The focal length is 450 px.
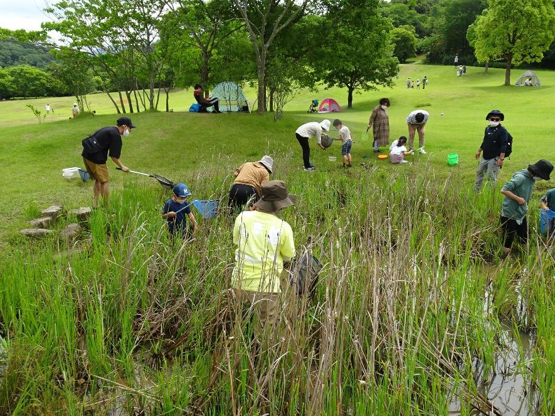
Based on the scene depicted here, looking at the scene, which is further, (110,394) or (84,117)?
(84,117)

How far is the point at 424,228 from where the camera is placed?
5543mm

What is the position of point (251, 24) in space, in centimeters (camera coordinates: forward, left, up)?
(1571, 90, 644)

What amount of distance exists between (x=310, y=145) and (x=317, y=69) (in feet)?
25.7

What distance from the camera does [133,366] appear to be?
112 inches

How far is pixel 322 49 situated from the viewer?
1611 centimetres

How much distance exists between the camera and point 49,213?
254 inches

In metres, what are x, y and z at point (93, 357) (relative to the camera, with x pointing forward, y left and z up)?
(2.88, 1.18, -0.96)

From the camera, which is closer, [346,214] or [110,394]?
[110,394]

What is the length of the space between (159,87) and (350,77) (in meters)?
13.5

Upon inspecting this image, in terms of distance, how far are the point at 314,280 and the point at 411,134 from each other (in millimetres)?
8577

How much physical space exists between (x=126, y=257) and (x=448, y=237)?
11.3 feet

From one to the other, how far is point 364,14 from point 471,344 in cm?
1388

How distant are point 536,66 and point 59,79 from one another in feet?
140

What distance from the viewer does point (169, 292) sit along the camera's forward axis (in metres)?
3.71

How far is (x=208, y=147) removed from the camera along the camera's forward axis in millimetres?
11675

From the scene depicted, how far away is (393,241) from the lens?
627cm

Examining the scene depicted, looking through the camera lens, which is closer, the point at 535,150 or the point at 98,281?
the point at 98,281

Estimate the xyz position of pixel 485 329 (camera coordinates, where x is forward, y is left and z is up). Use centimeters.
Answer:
(329, -152, -89)

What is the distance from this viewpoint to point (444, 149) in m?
11.7

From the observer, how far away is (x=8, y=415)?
8.94 ft

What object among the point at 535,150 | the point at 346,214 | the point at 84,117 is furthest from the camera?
the point at 84,117

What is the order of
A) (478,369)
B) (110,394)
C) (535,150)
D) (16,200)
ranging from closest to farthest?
(110,394) → (478,369) → (16,200) → (535,150)
